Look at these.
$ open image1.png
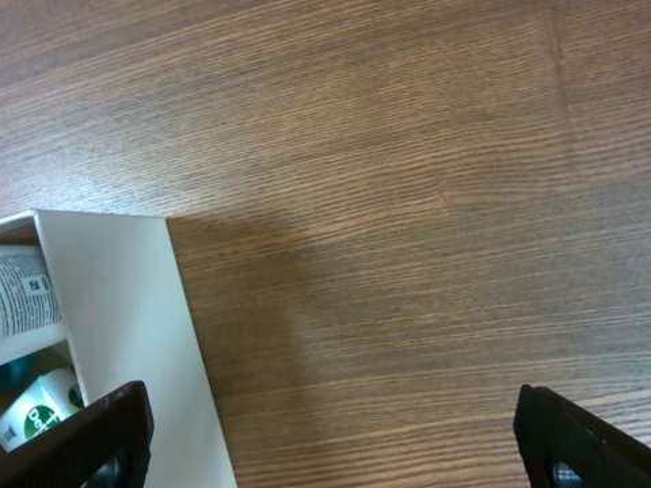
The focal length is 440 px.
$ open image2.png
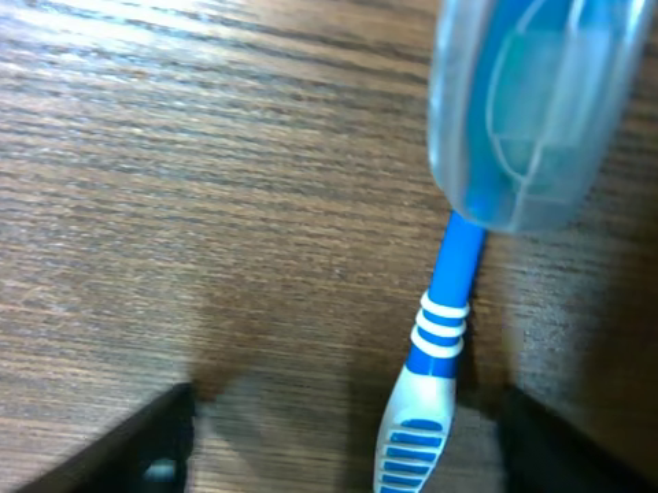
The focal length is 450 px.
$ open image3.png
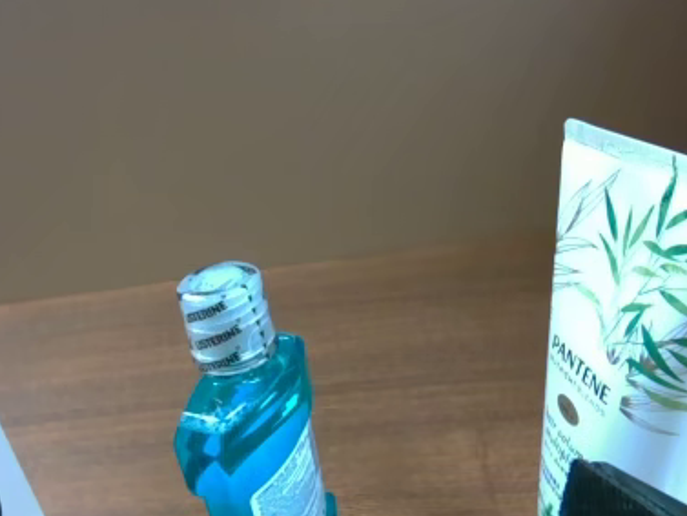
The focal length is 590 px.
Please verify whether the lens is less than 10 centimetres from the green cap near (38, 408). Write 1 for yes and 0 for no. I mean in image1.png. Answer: 0
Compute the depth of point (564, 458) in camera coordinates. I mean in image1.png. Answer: 7.5 centimetres
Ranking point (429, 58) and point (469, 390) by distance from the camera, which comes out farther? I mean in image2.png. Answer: point (469, 390)
